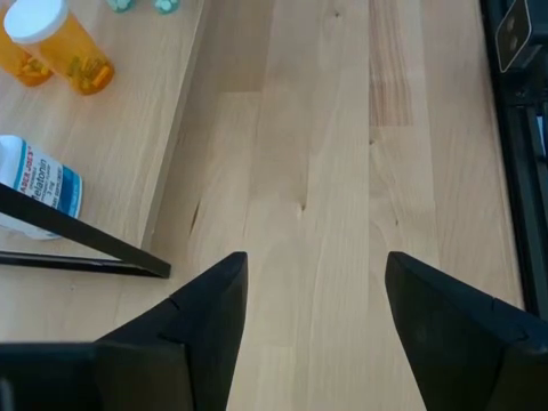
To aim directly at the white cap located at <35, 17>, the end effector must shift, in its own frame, up.
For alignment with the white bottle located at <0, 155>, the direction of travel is left.
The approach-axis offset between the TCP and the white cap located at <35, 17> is 18.8 centimetres.
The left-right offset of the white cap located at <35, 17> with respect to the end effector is 18.2 centimetres to the left.
